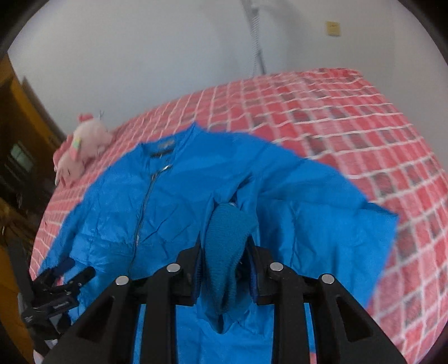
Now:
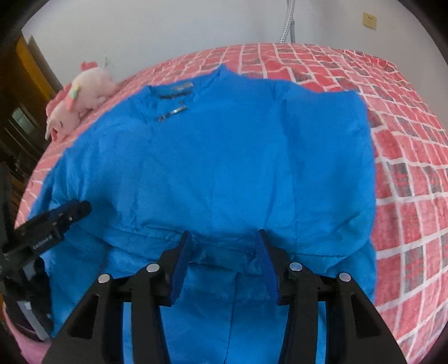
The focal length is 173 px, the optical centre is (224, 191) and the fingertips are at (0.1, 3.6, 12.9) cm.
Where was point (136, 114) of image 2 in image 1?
[134, 170]
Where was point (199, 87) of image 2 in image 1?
[179, 145]
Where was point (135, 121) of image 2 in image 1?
[134, 177]
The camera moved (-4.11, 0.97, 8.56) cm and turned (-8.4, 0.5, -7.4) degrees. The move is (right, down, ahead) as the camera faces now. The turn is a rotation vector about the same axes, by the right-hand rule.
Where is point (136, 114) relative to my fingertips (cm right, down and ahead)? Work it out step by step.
Same point in image 1: (134, 170)
Lens distortion: too large to triangulate
Depth ≈ 23.4 cm
Right of the camera ≈ -14.2 cm
Down from the camera ≈ -12.5 cm
Offset = (right, down, depth) - fingertips = (-14.2, -12.5, 23.4) - (0.1, 3.6, 12.9) = (-14.3, -16.1, 10.5) cm
Is that point where the fingertips would close? no
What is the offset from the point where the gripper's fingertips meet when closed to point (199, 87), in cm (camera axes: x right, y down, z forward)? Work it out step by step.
Same point in image 1: (179, 145)
Lens distortion: too large to triangulate
Depth ≈ 23.3 cm
Right of the camera ≈ -3.9 cm
Down from the camera ≈ -16.3 cm
Offset = (right, down, depth) - fingertips = (-3.9, -16.3, 23.3) - (0.1, 3.6, 12.9) = (-4.0, -19.9, 10.4) cm
Is that point where the fingertips would close? no
